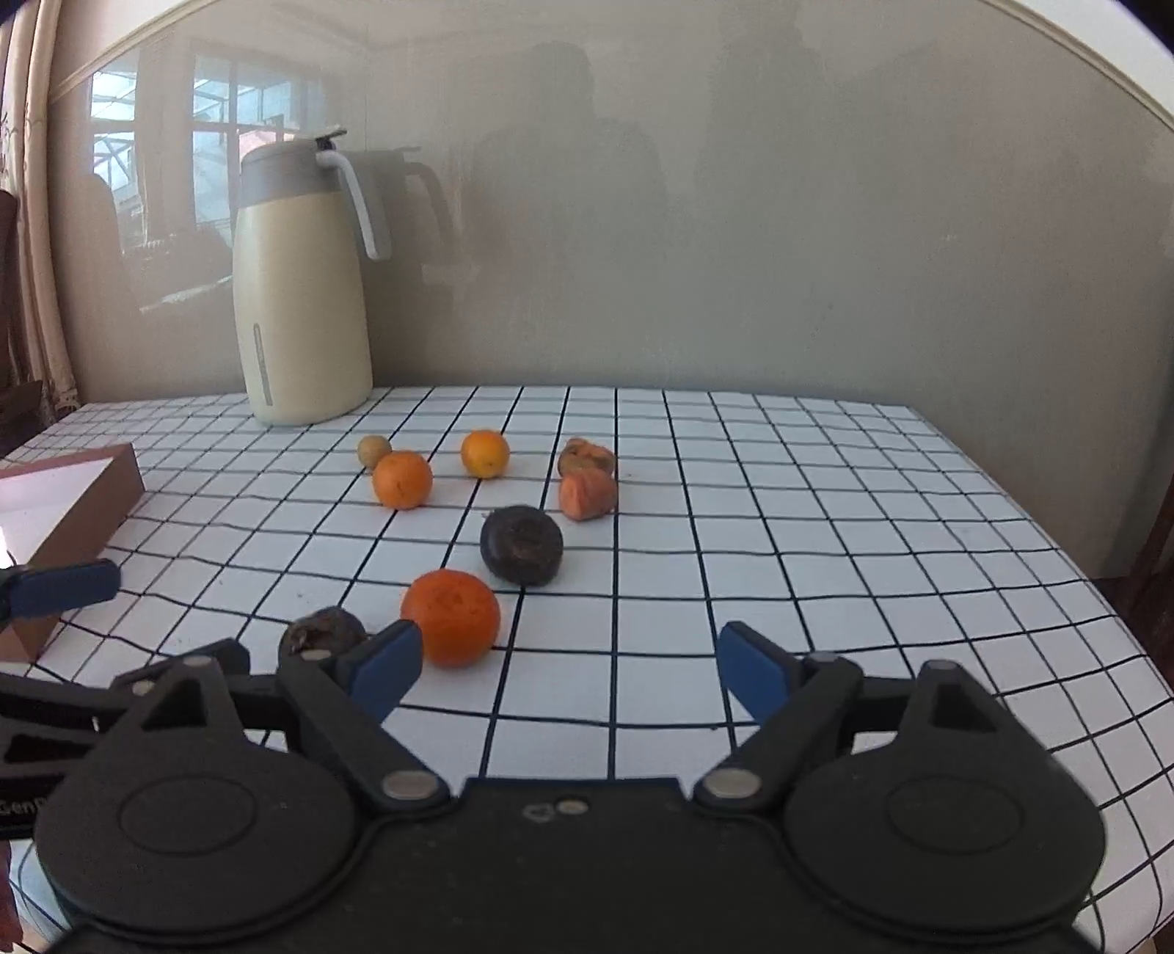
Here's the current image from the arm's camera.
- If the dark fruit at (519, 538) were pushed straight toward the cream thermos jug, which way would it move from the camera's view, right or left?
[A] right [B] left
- B
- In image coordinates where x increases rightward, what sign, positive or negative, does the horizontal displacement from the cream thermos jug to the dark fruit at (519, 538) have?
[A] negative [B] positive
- B
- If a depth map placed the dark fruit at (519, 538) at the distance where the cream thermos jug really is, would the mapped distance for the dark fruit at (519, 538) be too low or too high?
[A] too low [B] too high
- B
